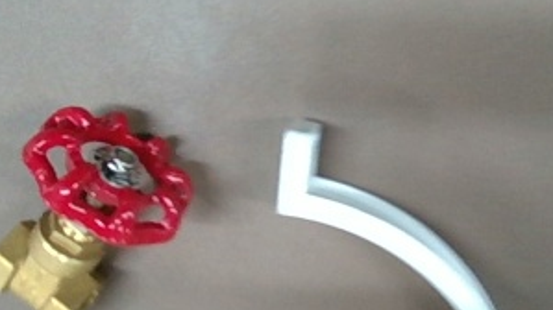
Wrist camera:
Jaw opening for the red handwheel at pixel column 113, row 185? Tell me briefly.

The red handwheel at pixel column 113, row 185: about 46 mm.

